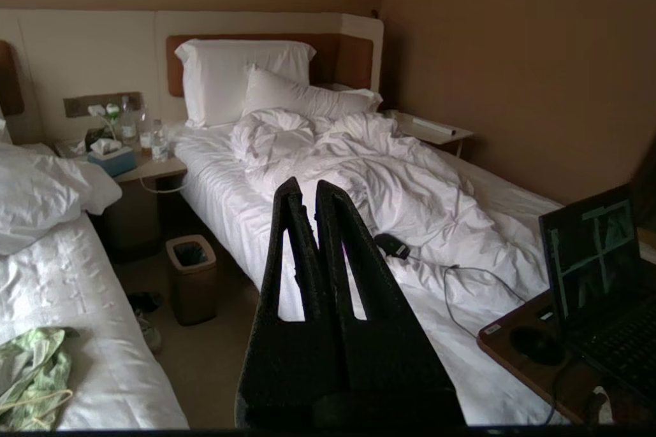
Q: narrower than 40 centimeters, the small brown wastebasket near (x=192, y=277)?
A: Yes.
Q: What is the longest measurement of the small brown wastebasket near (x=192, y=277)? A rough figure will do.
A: It measures roughly 39 centimeters.
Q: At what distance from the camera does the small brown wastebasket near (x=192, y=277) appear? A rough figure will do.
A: Estimated at 163 centimeters.
